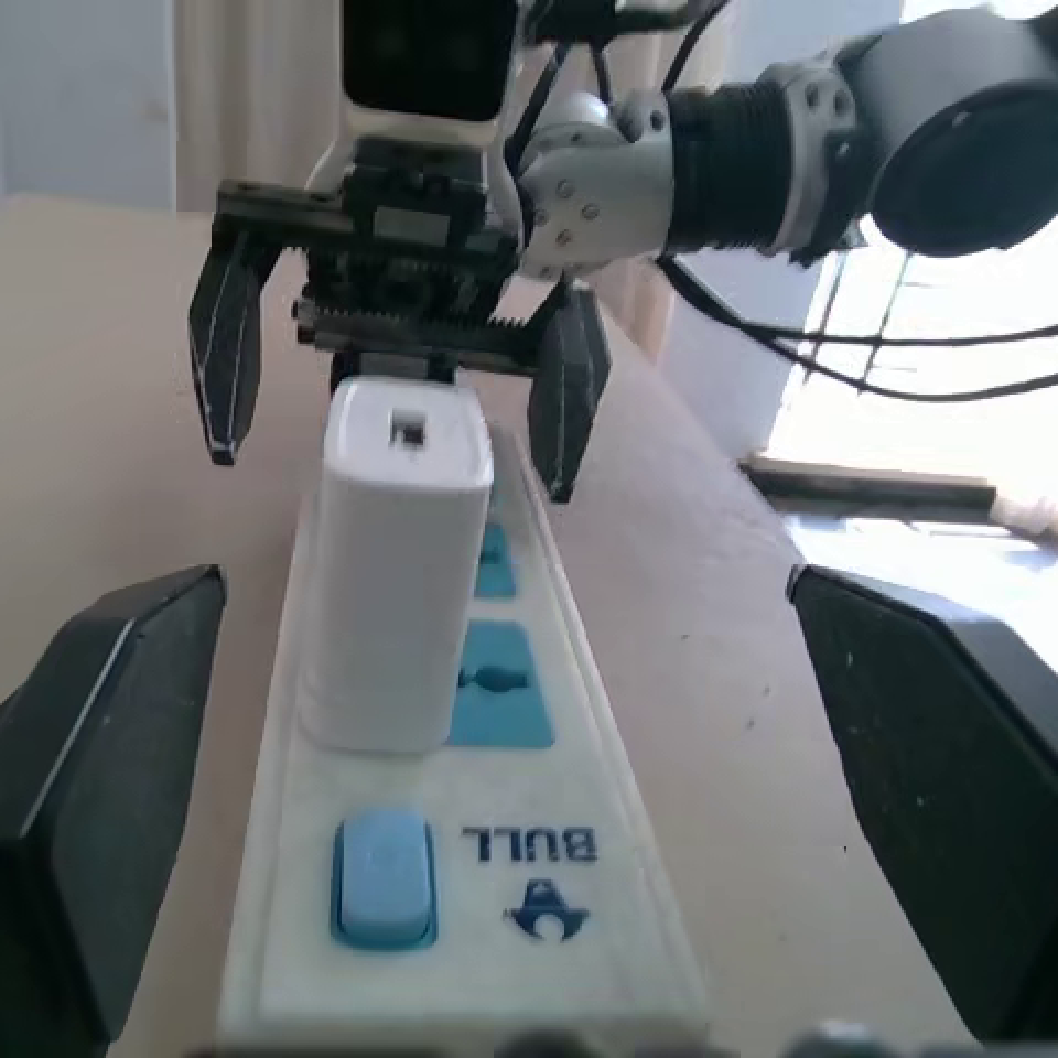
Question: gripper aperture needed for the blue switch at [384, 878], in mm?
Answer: 12 millimetres.

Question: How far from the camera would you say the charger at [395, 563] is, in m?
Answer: 0.116 metres.

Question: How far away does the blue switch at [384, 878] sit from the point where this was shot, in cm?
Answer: 10.5 centimetres.

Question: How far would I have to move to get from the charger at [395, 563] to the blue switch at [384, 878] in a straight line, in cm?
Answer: 3.9 centimetres.

